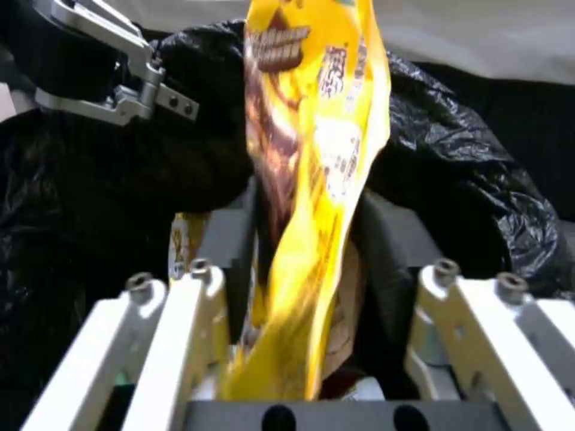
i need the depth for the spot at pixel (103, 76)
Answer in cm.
14.5 centimetres.

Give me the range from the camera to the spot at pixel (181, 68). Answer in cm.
17.4 centimetres.

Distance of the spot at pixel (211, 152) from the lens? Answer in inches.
7.9 inches.

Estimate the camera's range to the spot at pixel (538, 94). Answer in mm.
336 millimetres.

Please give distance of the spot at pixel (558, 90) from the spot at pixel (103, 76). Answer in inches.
17.3 inches.

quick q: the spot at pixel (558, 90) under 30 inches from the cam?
Yes.

